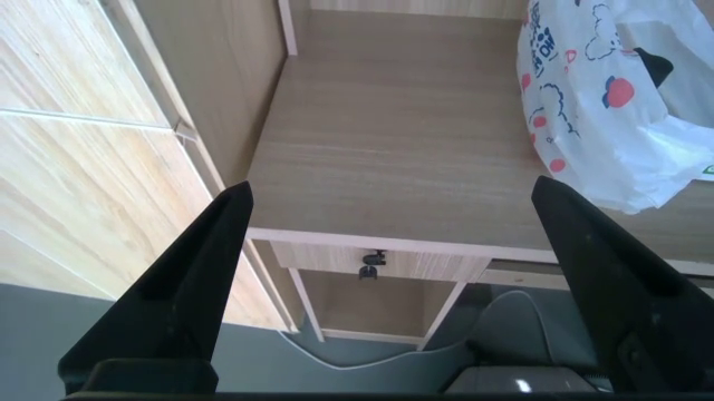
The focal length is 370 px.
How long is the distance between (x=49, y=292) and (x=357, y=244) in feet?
3.877

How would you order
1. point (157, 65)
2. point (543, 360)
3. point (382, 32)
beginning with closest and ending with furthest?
1. point (157, 65)
2. point (382, 32)
3. point (543, 360)

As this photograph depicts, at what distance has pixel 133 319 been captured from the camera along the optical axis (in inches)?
3.02

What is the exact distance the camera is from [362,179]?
17.97 inches

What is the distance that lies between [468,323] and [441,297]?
1.286 feet

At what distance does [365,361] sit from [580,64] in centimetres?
85.5

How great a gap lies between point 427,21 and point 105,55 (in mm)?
537

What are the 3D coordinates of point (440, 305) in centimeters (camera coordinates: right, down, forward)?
(17.4, 19.5, 71.7)

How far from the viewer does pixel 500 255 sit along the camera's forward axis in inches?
16.50

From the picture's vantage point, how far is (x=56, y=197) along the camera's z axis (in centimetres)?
50.9

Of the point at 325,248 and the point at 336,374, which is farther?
the point at 336,374

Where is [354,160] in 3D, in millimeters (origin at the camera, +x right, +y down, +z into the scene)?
(4, -57, 474)

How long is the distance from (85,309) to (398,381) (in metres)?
0.935

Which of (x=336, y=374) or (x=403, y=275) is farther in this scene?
(x=336, y=374)

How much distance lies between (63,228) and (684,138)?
811mm

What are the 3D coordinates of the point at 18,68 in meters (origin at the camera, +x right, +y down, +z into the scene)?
(-0.285, -0.118, 0.320)

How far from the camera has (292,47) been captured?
58.5cm

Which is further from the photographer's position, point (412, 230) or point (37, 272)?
point (37, 272)

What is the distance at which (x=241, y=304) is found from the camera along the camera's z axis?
812mm

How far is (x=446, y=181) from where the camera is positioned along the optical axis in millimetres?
456

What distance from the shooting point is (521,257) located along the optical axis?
420 mm

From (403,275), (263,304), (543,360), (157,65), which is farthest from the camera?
(543,360)

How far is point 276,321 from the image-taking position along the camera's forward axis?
0.899 metres
